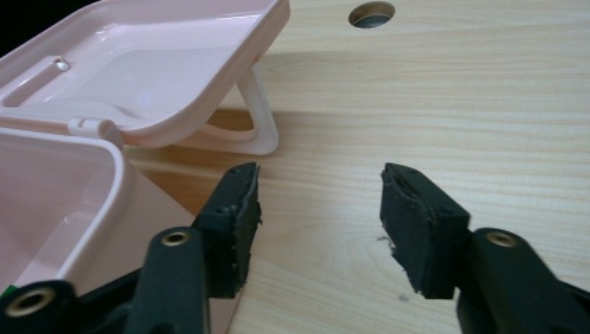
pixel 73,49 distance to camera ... 11 in.
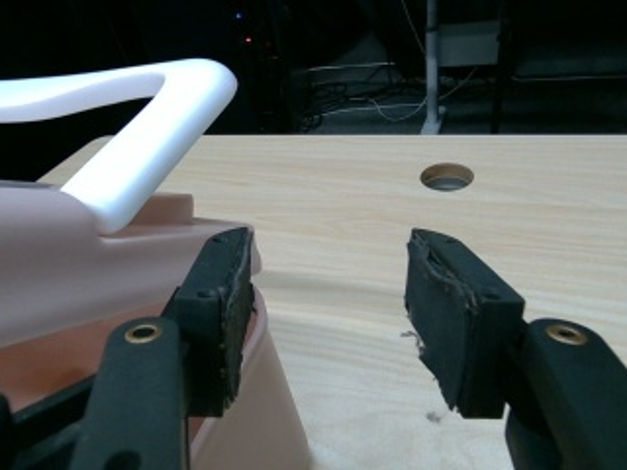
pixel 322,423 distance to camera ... 10 in.
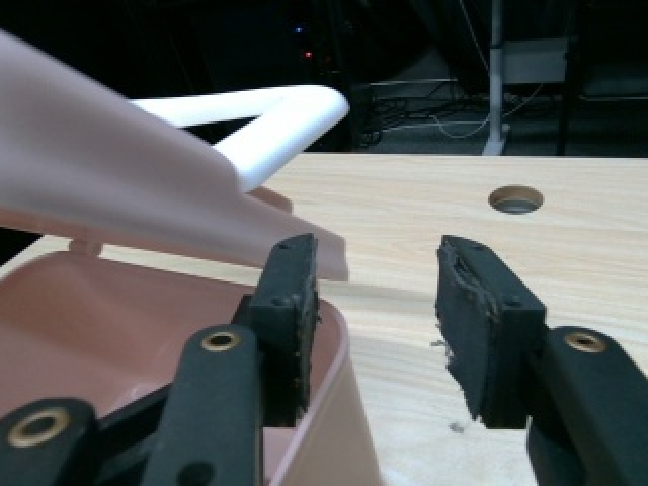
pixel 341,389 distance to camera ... 6 in.
